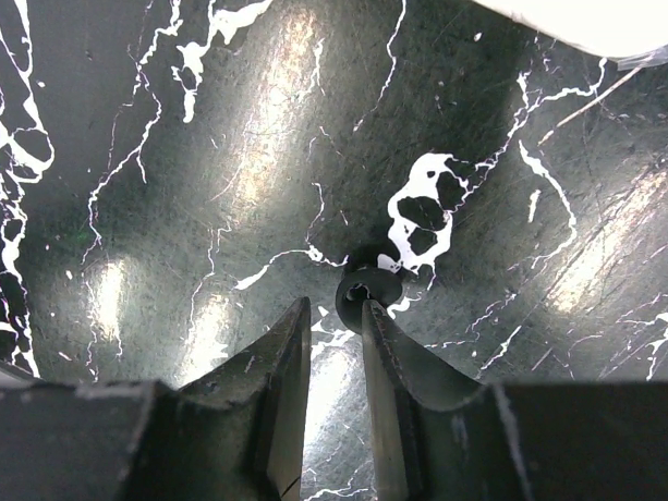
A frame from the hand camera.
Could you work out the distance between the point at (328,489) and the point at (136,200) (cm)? 17.2 centimeters
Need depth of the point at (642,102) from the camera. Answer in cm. 11.8 centimeters
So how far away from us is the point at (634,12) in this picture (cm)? 9.7 centimeters
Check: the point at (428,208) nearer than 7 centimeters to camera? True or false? False
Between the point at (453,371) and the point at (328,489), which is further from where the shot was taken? The point at (328,489)
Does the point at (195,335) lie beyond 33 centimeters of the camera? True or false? False
